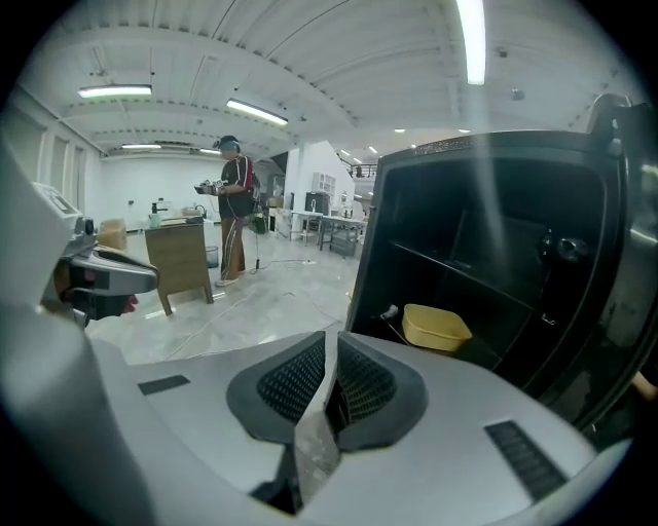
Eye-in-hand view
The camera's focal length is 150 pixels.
Q1. Distance of pixel (300, 154) from the lens? In m, please. Reply in plain English.
A1. The depth at pixel (300, 154) is 3.43 meters.

Q2. Find the distance between pixel (371, 263) and the camera. In m, please. Reply in plain English.
A2. In this image, the depth of pixel (371, 263) is roughly 0.32 meters.

Q3. Tell me the distance from the viewpoint to pixel (321, 323). In m, please. Reply in plain English.
A3. The distance from the camera to pixel (321, 323) is 1.28 meters.

Q4. Compute the depth of pixel (294, 290) in camera coordinates. In m, please. Reply in plain English.
A4. By my estimate, pixel (294, 290) is 1.71 meters from the camera.

Q5. Which is nearest the camera out of pixel (384, 316) and pixel (309, 246)? Reply in plain English.
A5. Between pixel (384, 316) and pixel (309, 246), the one more in the foreground is pixel (384, 316).

